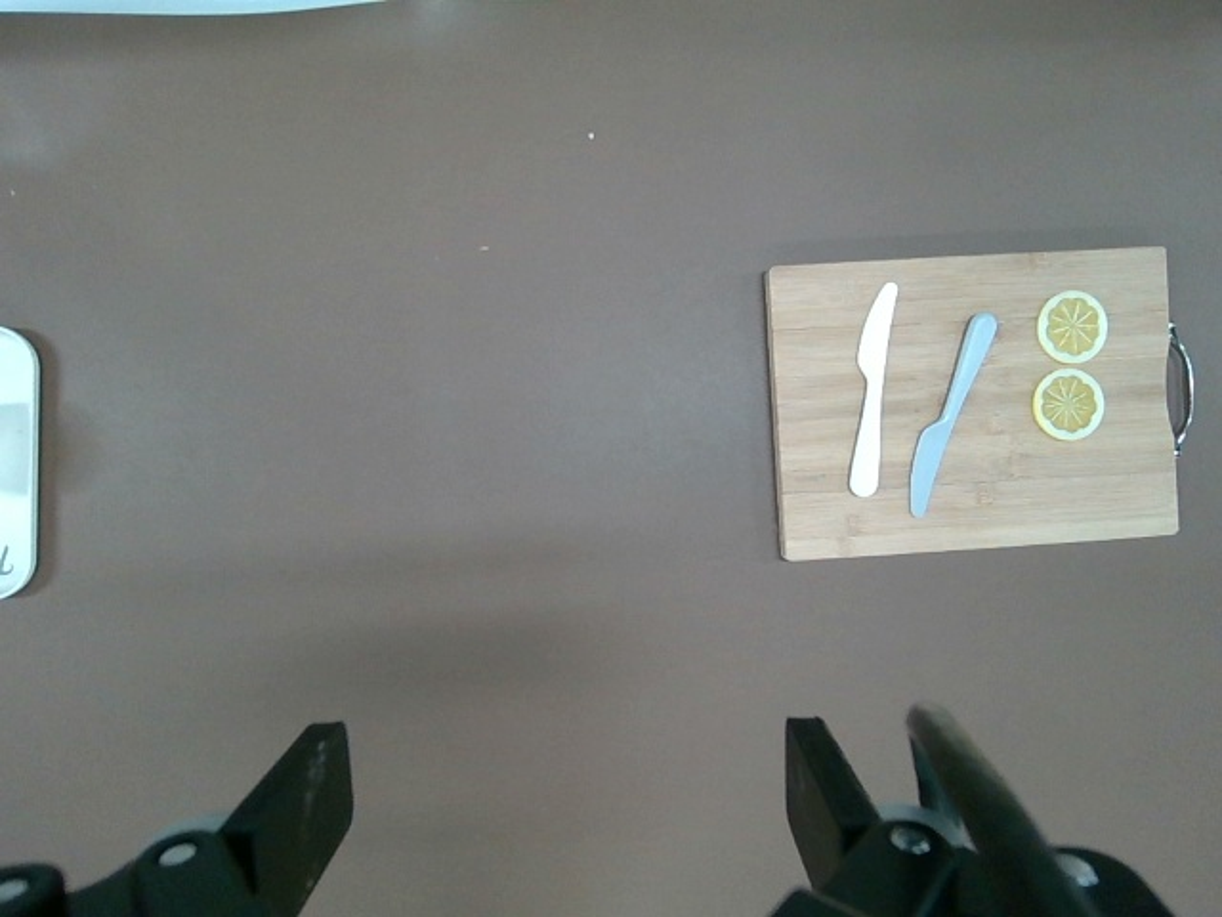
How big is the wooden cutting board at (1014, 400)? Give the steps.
Actual size ≈ 32.6 cm
Edge pixels: (773, 413), (1166, 393)
Size in pixels = √((1166 - 773)² + (413 - 393)²) = 394 px
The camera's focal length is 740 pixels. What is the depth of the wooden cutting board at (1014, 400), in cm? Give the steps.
Depth = focal length × actual size / size in pixels = 740 × 32.6 / 394 = 61.2 cm
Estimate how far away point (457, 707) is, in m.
0.602
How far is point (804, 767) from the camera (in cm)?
13.3
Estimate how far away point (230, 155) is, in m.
0.597
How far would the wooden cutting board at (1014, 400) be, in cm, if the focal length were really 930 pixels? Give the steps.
Depth = focal length × actual size / size in pixels = 930 × 32.6 / 394 = 76.9 cm
